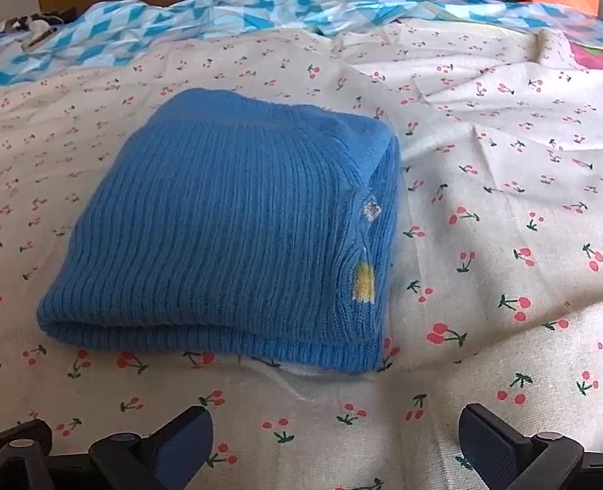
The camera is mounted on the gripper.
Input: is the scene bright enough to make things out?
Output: yes, it's lit well enough to see the fabrics and their patterns clearly.
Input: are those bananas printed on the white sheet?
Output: no, they're red cherries
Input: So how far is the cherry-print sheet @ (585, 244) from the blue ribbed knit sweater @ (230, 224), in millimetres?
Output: 193 mm
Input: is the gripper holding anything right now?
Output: no, its jaws are open and there's nothing gripped between them.
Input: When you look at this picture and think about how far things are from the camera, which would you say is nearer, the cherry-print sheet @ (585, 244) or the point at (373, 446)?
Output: the point at (373, 446)
